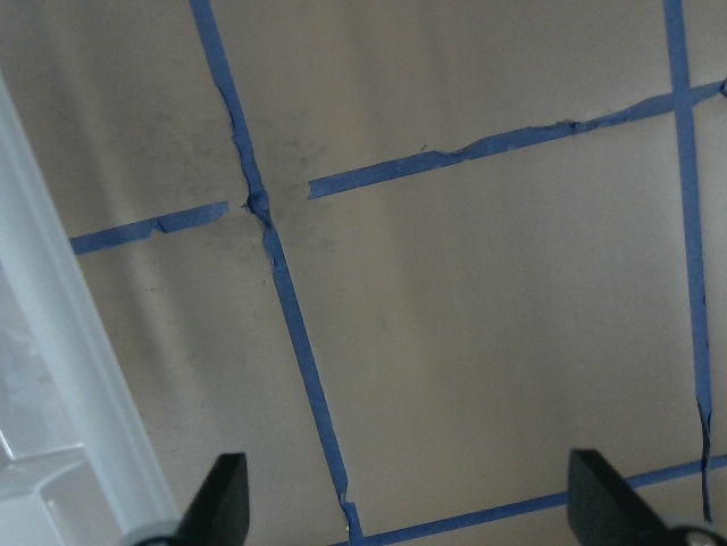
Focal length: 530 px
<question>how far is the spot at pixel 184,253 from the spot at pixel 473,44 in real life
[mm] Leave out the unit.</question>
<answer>195</answer>
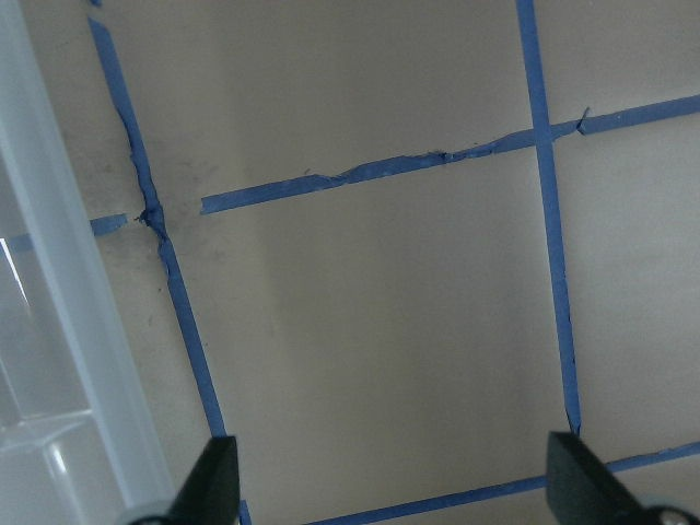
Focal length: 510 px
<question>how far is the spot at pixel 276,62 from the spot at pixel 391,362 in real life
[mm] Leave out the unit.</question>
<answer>200</answer>
